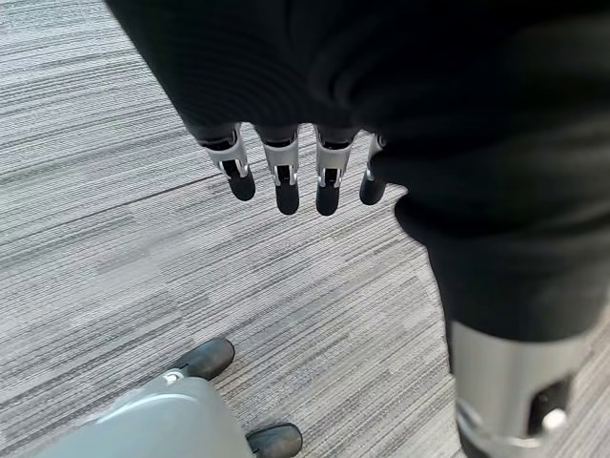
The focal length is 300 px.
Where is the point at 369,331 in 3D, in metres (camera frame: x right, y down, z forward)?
(0.119, 0.174, 0.612)

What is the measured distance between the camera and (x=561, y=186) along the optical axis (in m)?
0.04

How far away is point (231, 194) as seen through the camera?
22.70 inches

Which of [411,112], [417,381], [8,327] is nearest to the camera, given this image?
[411,112]

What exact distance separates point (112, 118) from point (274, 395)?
1.876 ft

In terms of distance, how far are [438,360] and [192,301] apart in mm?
533

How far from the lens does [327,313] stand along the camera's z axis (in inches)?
23.22

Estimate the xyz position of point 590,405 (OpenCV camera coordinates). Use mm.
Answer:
(800, 455, 841)

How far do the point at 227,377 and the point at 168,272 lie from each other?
0.21 metres

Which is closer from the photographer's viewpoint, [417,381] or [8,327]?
[8,327]

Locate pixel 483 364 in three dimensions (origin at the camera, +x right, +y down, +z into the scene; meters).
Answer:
(0.036, 0.024, 0.062)

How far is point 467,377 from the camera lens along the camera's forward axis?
0.222 ft

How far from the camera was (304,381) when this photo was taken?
0.55m

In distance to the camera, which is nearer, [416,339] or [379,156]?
[379,156]

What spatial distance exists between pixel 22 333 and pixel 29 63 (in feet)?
1.49

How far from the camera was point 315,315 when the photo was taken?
0.58 metres

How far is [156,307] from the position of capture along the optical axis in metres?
0.50

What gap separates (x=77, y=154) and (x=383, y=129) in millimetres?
626

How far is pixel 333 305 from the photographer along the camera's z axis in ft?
1.96

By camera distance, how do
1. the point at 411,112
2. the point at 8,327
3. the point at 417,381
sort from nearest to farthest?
the point at 411,112 → the point at 8,327 → the point at 417,381

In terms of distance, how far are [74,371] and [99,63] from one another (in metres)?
0.53

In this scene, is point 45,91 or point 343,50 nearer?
point 343,50

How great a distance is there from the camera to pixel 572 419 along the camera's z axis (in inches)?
31.29
